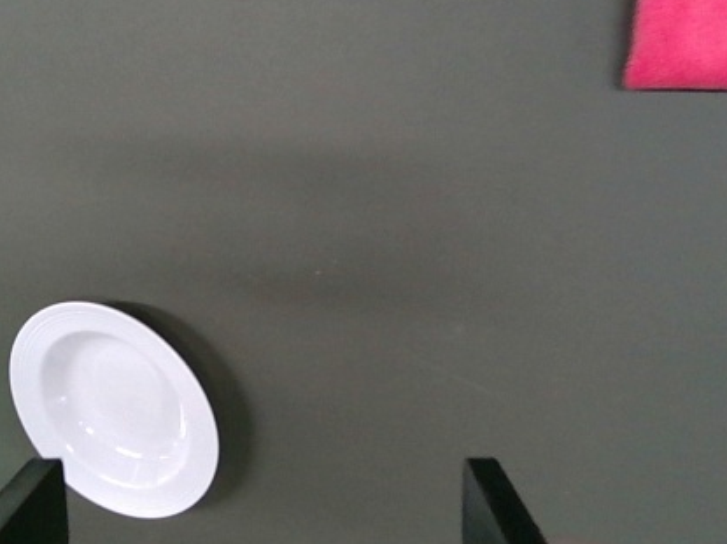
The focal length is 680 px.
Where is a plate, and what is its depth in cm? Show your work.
Position in the image: (109, 401)
Edge pixels: (30, 321), (198, 499)
Span in pixels = √((198 − 30)² + (499 − 321)²) = 245 px
Physical span ≈ 21.6 cm
Distance from the camera = focal length × physical span ÷ span in pixels = 680 × 21.6 ÷ 245 = 60.0 cm
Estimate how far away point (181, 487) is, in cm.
60.1
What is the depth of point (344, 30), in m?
0.449
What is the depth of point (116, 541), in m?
0.712
